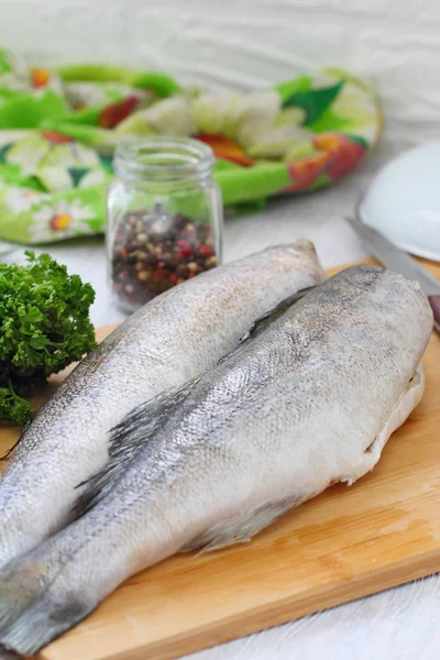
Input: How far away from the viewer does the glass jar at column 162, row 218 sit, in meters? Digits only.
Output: 0.691
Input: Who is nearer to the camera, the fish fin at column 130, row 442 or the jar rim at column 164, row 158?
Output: fish fin
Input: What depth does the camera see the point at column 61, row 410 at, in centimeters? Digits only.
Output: 54.0
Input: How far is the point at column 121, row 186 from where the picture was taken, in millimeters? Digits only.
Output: 704
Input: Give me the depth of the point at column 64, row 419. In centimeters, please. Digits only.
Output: 53.5
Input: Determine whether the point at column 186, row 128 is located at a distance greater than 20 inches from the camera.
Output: Yes
